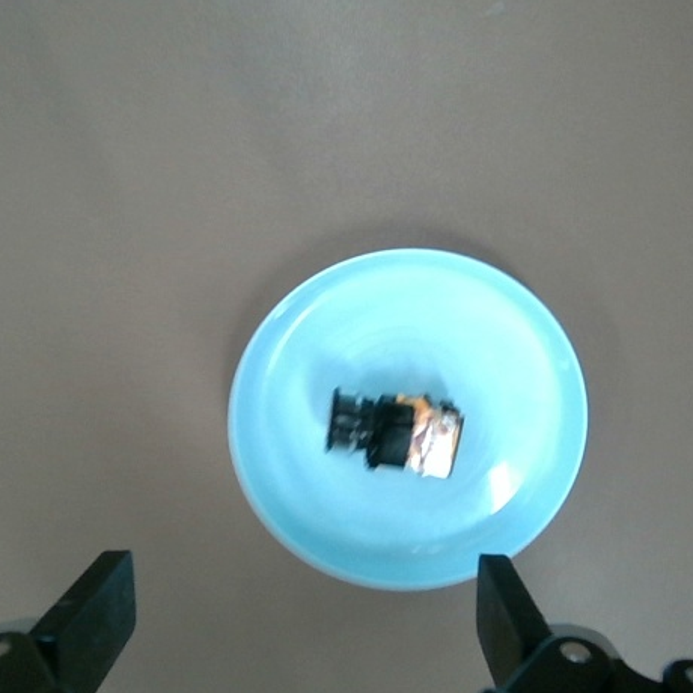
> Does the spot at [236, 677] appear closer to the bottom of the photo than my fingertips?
Yes.
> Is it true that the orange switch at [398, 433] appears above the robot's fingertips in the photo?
Yes.
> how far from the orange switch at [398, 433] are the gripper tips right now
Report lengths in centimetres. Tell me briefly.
Straight-line range from the fingertips to the orange switch at [398, 433]: 14.3 cm.
